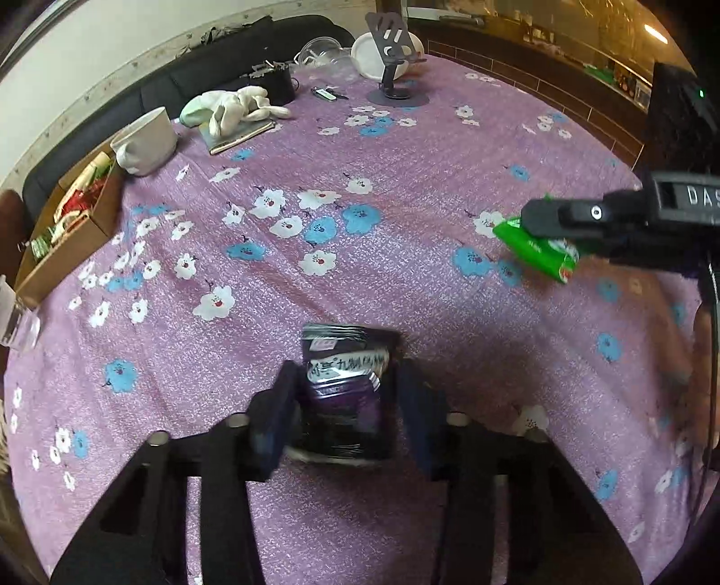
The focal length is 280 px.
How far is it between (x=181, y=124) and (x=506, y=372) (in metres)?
0.51

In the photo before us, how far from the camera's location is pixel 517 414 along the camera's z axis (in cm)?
10.7

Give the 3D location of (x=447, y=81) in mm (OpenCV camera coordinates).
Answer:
(157, -332, 314)

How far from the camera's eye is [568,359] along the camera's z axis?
0.378 feet

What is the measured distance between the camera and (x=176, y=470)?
0.06 m

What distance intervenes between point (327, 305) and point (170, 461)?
0.11 meters

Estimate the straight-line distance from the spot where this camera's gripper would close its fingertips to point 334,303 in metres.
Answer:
0.04

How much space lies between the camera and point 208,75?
31.77 inches

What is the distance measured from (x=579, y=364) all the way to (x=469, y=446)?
0.11 m

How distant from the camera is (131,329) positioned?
147mm

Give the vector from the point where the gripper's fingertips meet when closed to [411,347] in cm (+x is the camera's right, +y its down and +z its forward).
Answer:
(3.2, -0.9, 0.0)

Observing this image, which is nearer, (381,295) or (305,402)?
(305,402)

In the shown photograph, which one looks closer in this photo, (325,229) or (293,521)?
(293,521)

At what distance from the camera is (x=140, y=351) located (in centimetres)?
13.9

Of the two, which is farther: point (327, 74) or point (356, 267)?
point (327, 74)

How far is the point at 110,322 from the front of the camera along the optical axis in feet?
0.50

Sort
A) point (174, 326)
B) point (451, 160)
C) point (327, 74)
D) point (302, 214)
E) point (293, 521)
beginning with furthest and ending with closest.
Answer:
1. point (327, 74)
2. point (451, 160)
3. point (302, 214)
4. point (174, 326)
5. point (293, 521)

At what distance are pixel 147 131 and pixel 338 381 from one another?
343 mm

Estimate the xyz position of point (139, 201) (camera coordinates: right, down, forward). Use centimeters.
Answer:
(-21.9, -9.9, 22.2)

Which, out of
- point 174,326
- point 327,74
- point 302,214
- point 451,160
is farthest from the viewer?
point 327,74

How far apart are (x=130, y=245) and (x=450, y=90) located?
432mm

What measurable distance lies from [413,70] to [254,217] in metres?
0.41

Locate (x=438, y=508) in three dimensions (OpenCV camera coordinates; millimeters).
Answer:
(41, 95, 91)

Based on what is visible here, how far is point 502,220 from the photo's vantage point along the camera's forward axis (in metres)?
0.17

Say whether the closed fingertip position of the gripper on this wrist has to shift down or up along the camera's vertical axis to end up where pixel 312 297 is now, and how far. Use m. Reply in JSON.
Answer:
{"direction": "up", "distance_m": 0.033}

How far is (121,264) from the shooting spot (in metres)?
0.18

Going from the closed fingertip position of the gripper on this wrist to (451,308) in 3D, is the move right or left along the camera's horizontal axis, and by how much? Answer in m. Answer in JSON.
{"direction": "right", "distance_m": 0.056}
